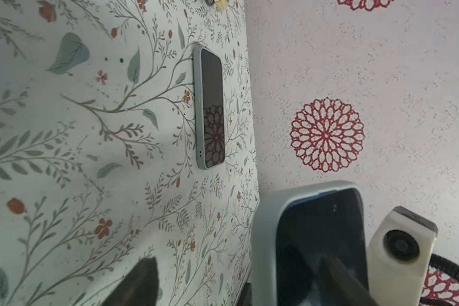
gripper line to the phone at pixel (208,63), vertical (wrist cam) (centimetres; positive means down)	-0.2
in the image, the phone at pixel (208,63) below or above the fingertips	above
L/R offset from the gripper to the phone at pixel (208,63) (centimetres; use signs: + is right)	-4.5
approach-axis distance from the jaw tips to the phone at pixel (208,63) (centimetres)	27.3
